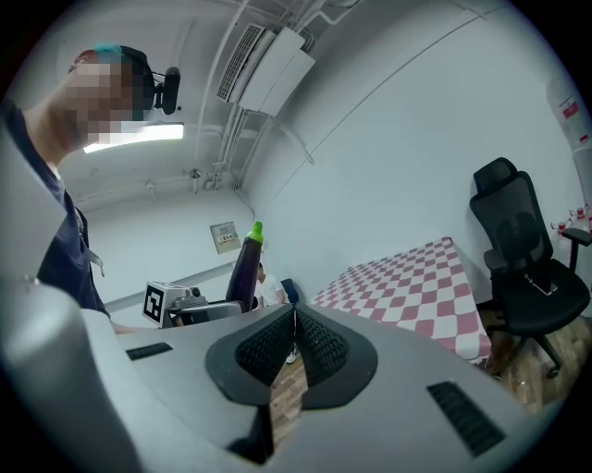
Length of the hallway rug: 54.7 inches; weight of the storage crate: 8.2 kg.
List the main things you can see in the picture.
A gripper, a person in headgear, a dark purple object with a green top, a checkered cloth, a black office chair and a ceiling light are in view.
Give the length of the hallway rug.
54.7 inches
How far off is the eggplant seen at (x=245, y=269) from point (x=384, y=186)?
1.29 meters or so.
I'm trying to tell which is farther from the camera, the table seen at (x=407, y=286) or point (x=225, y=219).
The farther one is point (x=225, y=219).
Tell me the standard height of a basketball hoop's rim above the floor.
10 feet (about 3.05 m)
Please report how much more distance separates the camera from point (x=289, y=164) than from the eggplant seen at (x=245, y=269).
1.62 meters.
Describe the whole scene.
A wide-angle view looks past a gripper into a pale-walled room with exposed pipes on the ceiling. A person wearing headgear stands on the left, near a dark purple object with a green top. On the right are a checkered surface and a black office chair.
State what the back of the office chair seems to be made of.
It seems to be made of black mesh.
